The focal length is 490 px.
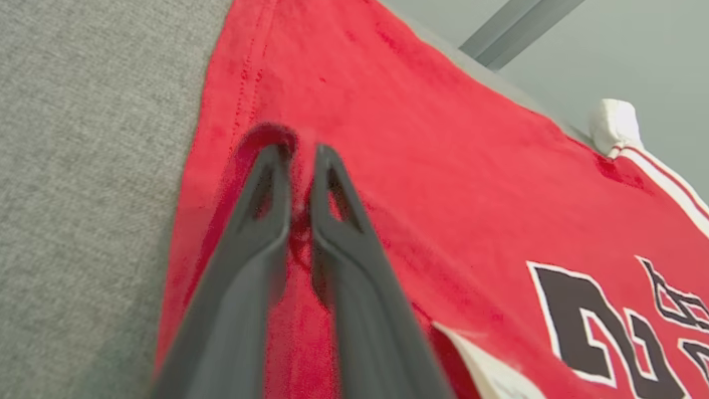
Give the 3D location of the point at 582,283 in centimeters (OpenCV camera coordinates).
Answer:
(9.2, 3.3, 22.1)

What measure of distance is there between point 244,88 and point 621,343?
0.578ft

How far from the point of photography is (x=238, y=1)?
0.604 ft

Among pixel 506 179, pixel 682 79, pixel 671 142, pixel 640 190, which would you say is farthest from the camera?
pixel 671 142

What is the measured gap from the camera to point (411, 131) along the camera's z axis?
206mm

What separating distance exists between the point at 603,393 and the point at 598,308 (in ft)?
0.122

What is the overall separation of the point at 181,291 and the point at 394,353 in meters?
0.065

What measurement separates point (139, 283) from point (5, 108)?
0.183ft

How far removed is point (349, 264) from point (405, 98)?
15.0 cm

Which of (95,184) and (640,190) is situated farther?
(640,190)

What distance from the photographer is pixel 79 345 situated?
98 millimetres

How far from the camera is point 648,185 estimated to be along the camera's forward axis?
330 millimetres

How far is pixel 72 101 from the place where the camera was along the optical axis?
12.1 centimetres

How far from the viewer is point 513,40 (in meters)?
0.640

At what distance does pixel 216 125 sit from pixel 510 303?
119mm

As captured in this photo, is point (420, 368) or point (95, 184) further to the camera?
point (95, 184)

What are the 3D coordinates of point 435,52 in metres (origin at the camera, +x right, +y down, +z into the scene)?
(0.040, -0.073, 0.244)

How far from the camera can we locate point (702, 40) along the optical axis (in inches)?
24.88

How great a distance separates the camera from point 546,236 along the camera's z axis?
22.8 centimetres

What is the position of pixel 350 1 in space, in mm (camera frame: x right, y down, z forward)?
(-1, -88, 212)

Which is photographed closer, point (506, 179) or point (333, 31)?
point (333, 31)

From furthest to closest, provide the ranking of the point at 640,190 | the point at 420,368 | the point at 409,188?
the point at 640,190
the point at 409,188
the point at 420,368

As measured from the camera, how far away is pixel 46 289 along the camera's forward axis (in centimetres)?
9.8
